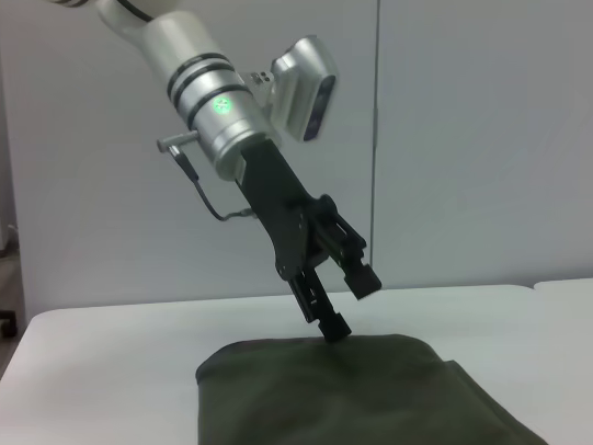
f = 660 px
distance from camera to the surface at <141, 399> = 55.1 centimetres
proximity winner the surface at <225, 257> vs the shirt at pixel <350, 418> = The shirt at pixel <350, 418>
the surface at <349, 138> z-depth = 80.0 centimetres
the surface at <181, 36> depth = 55.5 centimetres
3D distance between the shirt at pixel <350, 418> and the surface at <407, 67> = 45.9 centimetres
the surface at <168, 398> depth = 55.0 centimetres
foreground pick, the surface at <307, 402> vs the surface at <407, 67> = The surface at <307, 402>
